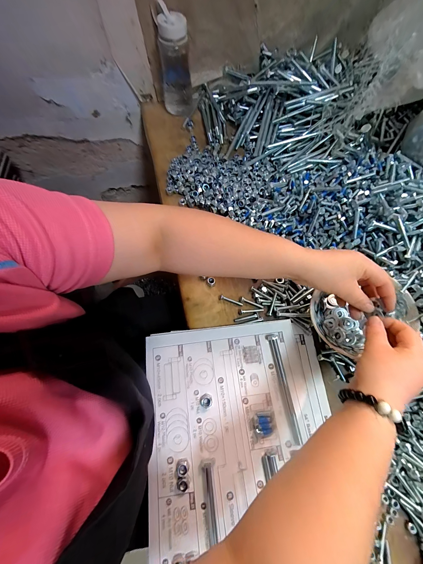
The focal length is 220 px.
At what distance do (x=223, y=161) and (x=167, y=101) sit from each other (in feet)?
0.916

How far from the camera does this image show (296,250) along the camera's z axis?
263mm

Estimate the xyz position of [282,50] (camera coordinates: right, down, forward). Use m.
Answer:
(0.191, -0.618, 0.590)

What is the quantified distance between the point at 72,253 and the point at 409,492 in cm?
49.1

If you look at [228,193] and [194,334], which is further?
[228,193]

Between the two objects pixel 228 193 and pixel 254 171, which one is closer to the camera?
pixel 228 193

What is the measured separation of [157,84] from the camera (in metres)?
0.593

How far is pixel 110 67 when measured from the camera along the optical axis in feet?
1.735

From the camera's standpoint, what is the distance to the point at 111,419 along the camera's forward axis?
21.8 centimetres

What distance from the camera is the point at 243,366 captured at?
34.8 cm

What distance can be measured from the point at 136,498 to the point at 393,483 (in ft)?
1.109

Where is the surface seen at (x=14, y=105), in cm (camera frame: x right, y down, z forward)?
(-51.7, -46.5, 58.2)

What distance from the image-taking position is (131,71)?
0.547 m

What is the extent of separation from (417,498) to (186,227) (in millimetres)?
449

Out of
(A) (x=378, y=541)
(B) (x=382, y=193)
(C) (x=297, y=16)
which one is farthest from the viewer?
(C) (x=297, y=16)

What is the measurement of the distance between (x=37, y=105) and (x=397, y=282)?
888 mm

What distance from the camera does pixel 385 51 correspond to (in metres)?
0.378

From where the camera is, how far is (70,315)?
0.214 meters

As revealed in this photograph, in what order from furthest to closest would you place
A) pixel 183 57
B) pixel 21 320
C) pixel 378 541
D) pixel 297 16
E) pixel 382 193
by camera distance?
pixel 297 16, pixel 183 57, pixel 382 193, pixel 378 541, pixel 21 320

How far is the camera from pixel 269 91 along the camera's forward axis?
1.729ft

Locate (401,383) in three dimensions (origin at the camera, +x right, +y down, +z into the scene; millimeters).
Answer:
(184, 98, 215)

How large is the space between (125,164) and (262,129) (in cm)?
48.1
